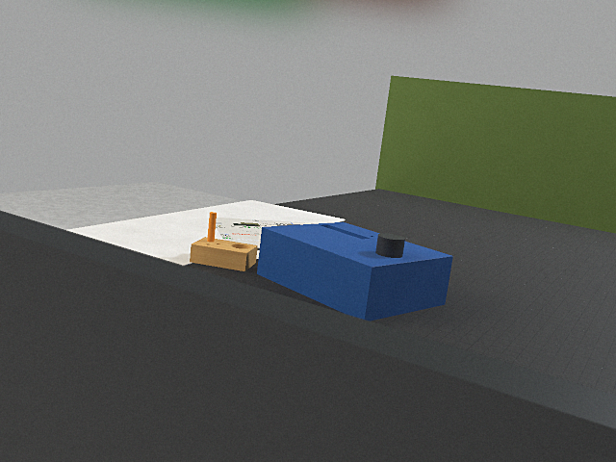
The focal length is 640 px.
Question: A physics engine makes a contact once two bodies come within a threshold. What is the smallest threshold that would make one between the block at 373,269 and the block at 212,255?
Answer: 1.7 cm.

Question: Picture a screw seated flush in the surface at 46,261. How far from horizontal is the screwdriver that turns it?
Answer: 0 degrees.

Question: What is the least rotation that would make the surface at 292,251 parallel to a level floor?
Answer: 90 degrees.

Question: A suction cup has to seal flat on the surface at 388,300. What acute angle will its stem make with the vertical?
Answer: 90 degrees.

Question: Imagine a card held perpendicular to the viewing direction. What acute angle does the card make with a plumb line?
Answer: 12 degrees.

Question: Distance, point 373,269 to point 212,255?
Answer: 26.5 cm.

